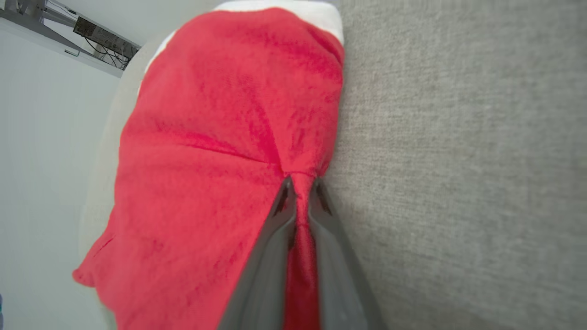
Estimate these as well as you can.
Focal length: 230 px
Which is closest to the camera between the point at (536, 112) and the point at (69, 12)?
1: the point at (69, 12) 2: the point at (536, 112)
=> 2
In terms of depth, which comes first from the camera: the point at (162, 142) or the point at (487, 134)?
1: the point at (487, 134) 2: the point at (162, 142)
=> 1
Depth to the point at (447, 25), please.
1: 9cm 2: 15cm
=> 1
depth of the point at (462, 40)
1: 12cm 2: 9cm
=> 2
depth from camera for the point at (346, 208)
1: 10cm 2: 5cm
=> 1
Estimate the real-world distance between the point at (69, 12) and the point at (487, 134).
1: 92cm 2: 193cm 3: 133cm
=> 3
